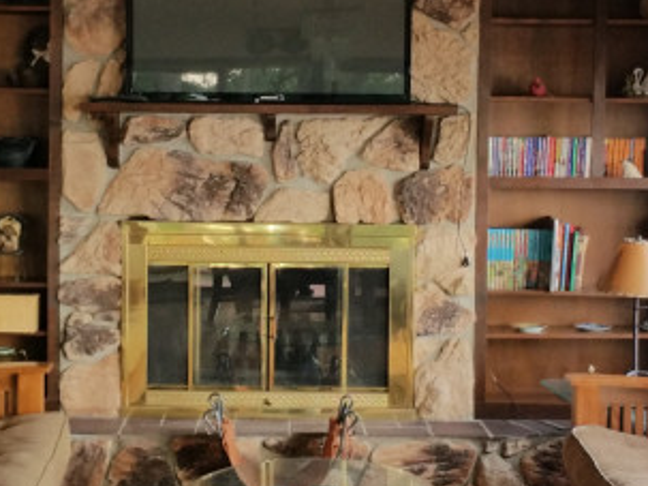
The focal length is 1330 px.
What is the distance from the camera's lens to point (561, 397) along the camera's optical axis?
16.7 ft

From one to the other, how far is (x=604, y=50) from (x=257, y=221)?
1632 mm

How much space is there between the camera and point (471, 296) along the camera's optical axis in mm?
5581

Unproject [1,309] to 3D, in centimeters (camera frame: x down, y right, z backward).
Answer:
(27, -133, -551)

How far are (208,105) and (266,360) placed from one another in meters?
1.10

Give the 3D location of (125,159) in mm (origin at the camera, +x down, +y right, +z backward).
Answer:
(-344, -818, -5490)

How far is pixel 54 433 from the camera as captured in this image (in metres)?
4.54

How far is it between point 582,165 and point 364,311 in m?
1.12

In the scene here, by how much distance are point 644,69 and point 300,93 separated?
1.53m

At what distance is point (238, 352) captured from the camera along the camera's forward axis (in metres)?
5.58

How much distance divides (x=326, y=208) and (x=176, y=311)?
76 centimetres

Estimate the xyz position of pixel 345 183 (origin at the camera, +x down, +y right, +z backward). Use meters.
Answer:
(-0.25, 0.09, -5.50)

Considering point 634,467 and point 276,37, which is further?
point 276,37

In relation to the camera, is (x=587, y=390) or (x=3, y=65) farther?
(x=3, y=65)

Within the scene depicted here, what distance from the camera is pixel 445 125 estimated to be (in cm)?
550

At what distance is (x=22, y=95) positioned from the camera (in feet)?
18.6

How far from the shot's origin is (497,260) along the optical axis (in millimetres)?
5683

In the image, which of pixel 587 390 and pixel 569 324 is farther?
pixel 569 324

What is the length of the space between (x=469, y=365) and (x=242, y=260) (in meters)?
1.05

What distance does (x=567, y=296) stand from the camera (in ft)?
18.6

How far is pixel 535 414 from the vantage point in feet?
18.4
